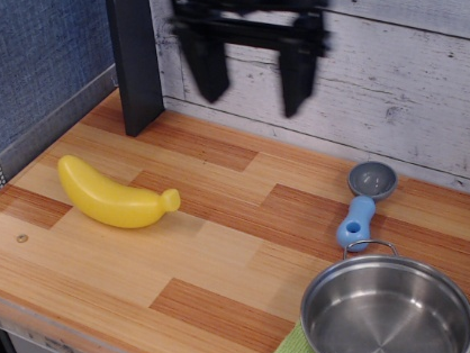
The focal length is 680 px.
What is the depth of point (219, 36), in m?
0.390
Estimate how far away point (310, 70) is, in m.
0.394
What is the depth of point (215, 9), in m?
0.398
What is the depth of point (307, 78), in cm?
39.7
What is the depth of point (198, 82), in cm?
41.1
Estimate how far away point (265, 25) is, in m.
0.378
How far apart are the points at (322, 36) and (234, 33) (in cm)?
5.3
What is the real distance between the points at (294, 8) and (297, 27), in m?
0.012
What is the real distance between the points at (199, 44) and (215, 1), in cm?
3.2
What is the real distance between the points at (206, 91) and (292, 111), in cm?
5.8
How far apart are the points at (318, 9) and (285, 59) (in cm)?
3.3
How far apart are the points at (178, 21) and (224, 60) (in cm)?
4.3
